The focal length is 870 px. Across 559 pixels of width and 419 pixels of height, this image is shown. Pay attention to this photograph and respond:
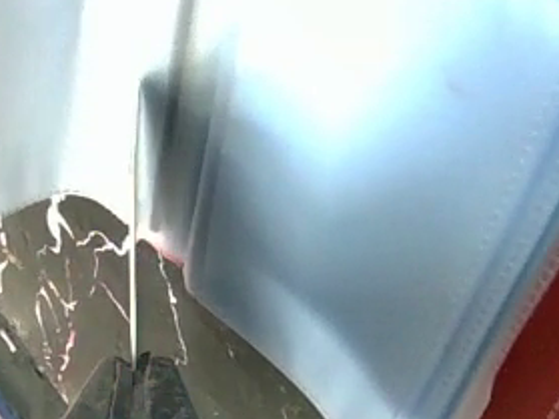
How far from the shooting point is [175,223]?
0.182 metres

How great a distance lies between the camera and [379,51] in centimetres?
12.6

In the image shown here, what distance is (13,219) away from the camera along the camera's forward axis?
0.269 m

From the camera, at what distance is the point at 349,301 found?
0.482 ft

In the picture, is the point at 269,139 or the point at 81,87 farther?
the point at 81,87

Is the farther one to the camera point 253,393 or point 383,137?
point 253,393

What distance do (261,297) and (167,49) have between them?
0.165ft

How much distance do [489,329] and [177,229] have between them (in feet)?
0.251

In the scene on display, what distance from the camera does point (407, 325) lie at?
138mm

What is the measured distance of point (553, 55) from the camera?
106 millimetres

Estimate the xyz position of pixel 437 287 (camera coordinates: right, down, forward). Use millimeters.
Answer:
(23, 12, 131)

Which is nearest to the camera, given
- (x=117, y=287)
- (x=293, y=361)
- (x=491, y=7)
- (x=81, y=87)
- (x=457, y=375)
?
(x=491, y=7)

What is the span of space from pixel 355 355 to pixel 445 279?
28 mm

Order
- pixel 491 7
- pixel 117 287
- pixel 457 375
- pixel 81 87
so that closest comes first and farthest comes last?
pixel 491 7 < pixel 457 375 < pixel 81 87 < pixel 117 287

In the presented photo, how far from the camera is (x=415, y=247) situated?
5.21 inches

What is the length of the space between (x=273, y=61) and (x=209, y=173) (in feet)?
0.104

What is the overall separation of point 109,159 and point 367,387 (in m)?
0.082

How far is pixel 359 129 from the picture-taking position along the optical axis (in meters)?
0.133

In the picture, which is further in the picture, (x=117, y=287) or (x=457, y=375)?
(x=117, y=287)

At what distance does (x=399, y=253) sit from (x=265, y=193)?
0.031 metres

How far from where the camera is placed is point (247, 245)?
165mm

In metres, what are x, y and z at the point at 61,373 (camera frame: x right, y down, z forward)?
(-0.074, 0.056, 0.285)

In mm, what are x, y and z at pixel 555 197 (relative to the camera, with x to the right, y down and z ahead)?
(34, -1, 112)
